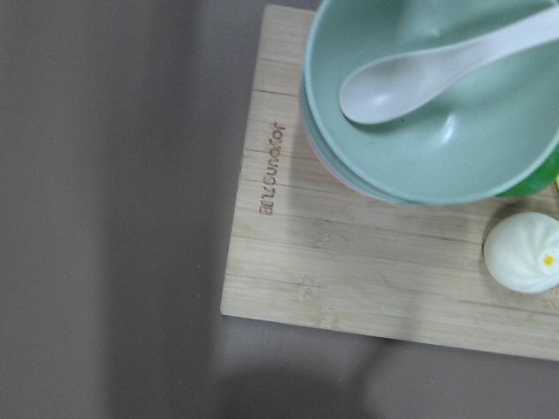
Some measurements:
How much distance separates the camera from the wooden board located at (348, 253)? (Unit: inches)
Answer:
About 12.2 inches
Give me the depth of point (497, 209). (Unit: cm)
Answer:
About 30.9 centimetres
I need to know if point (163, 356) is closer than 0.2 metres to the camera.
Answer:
No
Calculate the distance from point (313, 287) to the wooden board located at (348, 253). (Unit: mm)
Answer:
About 38 millimetres
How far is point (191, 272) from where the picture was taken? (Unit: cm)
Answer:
About 32.8 centimetres
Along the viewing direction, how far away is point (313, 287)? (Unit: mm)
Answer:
About 314 millimetres
